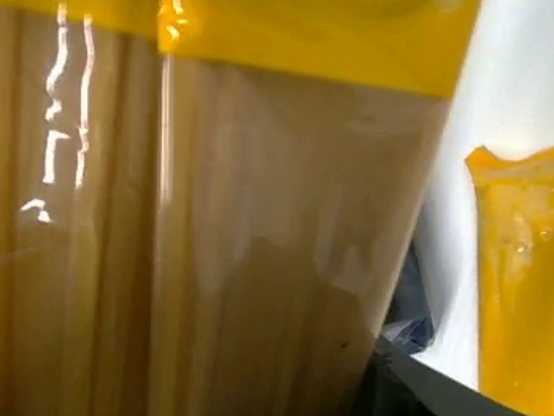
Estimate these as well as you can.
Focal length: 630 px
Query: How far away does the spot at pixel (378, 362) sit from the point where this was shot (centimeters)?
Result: Roughly 10.6 cm from the viewpoint.
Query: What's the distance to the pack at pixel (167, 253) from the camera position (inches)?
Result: It's about 3.2 in away.
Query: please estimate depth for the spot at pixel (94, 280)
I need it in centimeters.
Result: Around 7.7 cm.
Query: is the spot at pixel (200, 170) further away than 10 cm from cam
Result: Nope.
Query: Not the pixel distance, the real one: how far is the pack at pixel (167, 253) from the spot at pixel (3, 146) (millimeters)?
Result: About 24 mm, straight-line.
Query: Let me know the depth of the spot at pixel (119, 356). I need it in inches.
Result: About 3.3 in.
